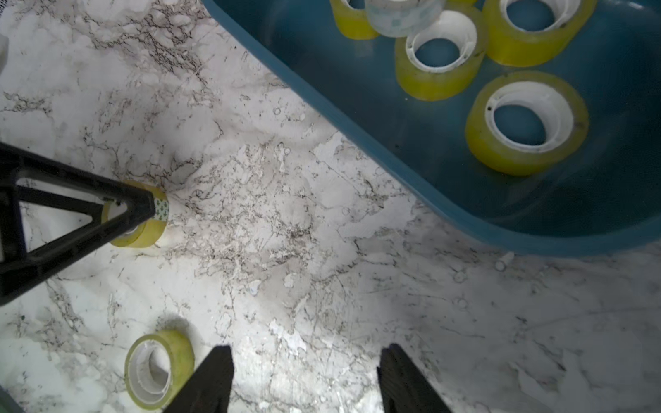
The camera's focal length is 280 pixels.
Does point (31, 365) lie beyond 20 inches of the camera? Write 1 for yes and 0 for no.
0
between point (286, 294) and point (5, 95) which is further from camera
point (5, 95)
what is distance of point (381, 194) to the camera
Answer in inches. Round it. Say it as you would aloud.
seven inches
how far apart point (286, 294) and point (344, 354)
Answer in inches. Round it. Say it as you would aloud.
two inches
